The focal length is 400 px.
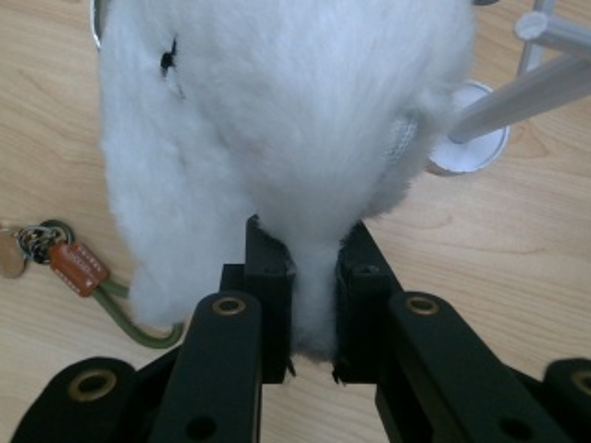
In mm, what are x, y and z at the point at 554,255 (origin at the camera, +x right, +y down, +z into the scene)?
(172, 23, 277)

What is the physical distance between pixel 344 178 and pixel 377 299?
0.082 feet

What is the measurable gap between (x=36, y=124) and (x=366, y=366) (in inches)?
10.83

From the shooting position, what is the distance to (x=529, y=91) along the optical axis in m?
0.17

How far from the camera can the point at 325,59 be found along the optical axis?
74 mm

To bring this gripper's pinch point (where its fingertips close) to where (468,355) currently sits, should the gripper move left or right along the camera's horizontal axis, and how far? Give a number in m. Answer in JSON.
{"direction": "right", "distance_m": 0.024}

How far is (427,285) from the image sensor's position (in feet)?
0.90

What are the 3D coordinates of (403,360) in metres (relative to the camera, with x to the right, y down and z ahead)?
(0.018, 0.023, 0.067)

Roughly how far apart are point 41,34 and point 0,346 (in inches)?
8.46

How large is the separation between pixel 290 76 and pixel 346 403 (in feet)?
0.82

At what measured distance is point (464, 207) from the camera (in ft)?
0.90

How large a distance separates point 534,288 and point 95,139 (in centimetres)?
31.0

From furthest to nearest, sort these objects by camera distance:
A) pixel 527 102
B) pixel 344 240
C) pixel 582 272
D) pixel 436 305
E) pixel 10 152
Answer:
1. pixel 582 272
2. pixel 10 152
3. pixel 527 102
4. pixel 344 240
5. pixel 436 305

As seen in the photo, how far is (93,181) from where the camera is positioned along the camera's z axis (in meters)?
0.26

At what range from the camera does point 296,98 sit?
0.08m

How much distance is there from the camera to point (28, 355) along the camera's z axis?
10.34 inches

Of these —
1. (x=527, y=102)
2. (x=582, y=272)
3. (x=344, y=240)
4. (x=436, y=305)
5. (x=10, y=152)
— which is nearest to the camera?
(x=436, y=305)

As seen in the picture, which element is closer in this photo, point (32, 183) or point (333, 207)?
point (333, 207)

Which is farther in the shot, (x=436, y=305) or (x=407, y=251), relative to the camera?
(x=407, y=251)

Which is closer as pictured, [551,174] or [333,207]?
[333,207]

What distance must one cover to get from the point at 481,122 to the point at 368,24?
0.558 ft

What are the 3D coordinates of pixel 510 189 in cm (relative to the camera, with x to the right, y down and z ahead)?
(14.2, -2.1, 27.4)

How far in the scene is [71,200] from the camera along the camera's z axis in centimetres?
26.1

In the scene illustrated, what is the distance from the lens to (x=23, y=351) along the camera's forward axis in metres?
0.26

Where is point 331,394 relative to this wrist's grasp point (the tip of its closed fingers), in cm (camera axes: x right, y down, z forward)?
(2.3, 11.0, 16.0)

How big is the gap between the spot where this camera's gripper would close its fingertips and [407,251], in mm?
176

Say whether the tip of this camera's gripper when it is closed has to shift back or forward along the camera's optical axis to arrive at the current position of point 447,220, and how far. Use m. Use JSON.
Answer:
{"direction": "forward", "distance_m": 0.160}
